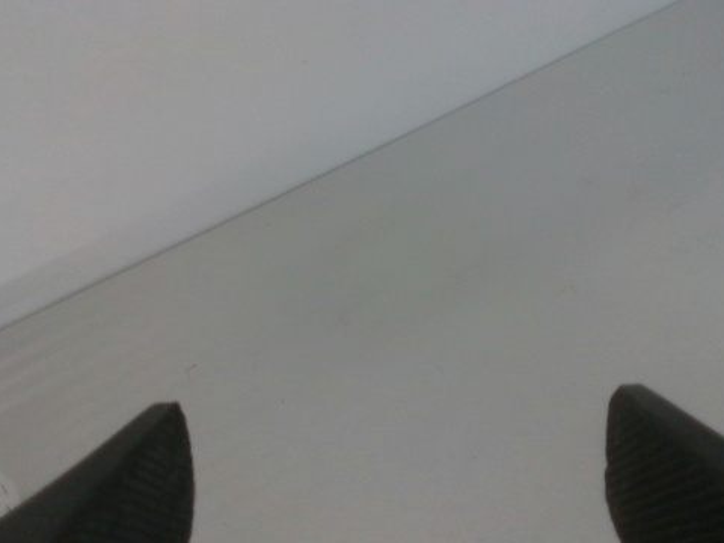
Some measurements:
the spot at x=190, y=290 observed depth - 56.1 cm.
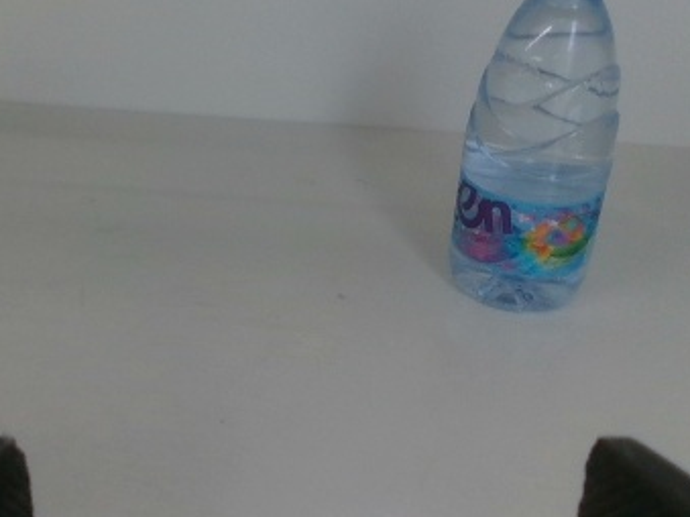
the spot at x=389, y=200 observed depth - 54.3 cm.
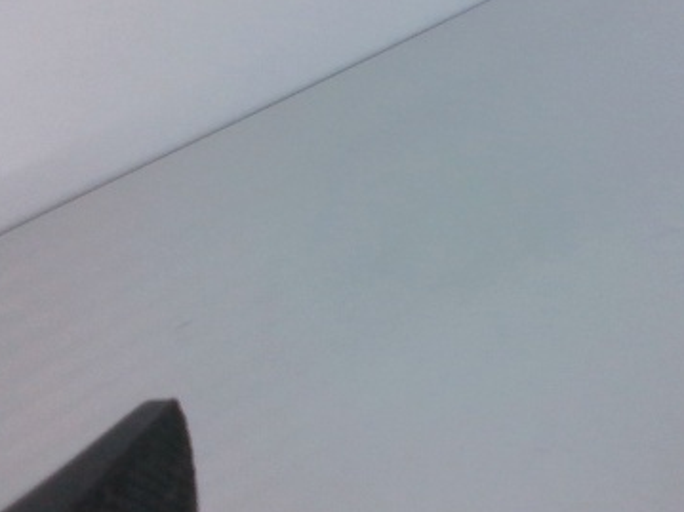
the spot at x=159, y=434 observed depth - 10.8 cm.
